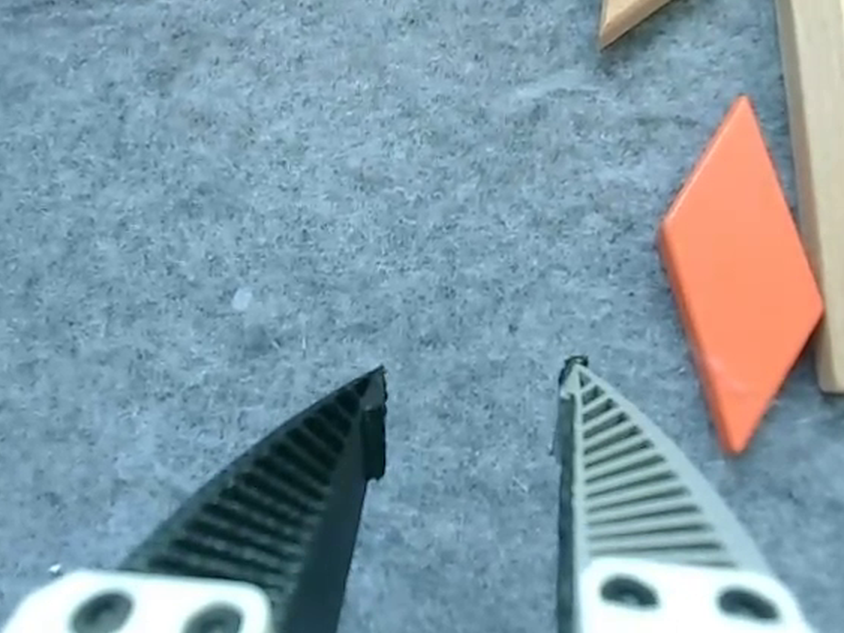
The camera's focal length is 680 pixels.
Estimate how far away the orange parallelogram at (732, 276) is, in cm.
12.7
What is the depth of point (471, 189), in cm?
15.7
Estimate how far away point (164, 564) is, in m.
0.080
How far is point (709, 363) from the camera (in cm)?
13.2
